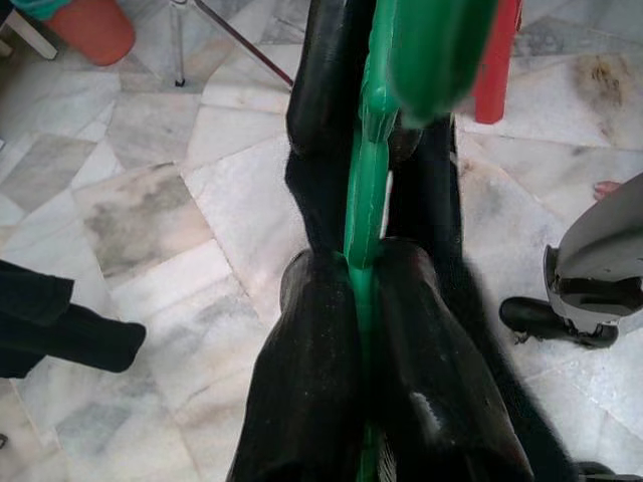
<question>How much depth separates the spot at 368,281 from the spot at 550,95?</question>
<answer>Roughly 85.0 cm.</answer>
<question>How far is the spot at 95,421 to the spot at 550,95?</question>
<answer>Roughly 126.9 cm.</answer>
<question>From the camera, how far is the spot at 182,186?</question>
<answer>Roughly 107.0 cm.</answer>
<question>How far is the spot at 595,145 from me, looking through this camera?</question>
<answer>Roughly 86.4 cm.</answer>
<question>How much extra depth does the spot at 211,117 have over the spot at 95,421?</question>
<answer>Roughly 23.1 cm.</answer>
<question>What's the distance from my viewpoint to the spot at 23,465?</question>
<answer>Roughly 91.1 cm.</answer>
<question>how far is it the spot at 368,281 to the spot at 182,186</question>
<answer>Roughly 107.3 cm.</answer>
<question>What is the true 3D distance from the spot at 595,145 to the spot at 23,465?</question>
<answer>Roughly 144.5 cm.</answer>
